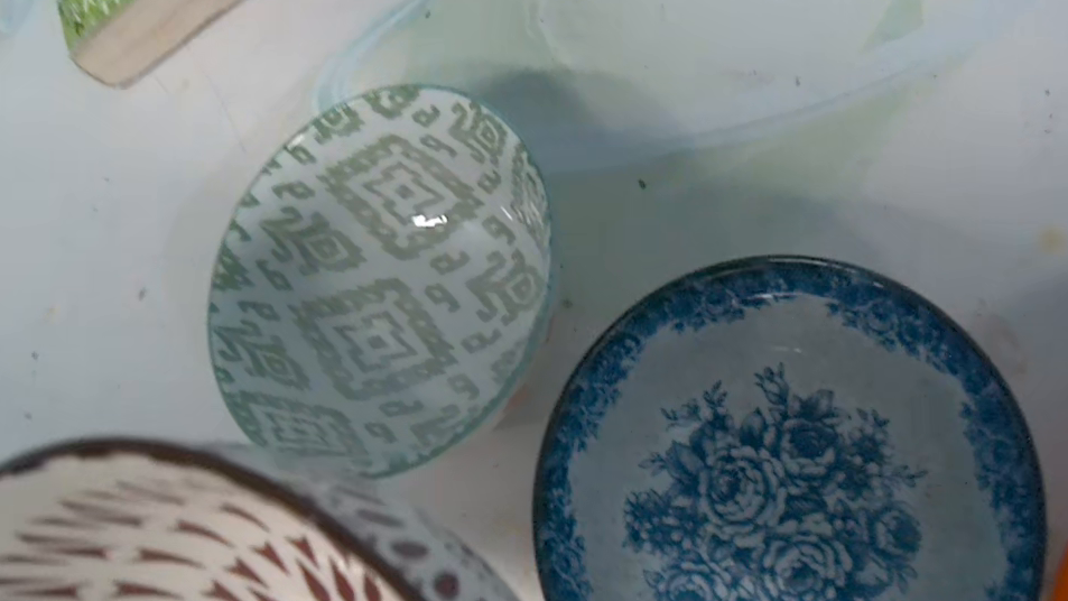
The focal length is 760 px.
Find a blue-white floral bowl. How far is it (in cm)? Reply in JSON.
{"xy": [787, 468], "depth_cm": 22.2}
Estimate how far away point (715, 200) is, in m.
0.262
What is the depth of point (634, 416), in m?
0.217
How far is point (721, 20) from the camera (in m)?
0.278
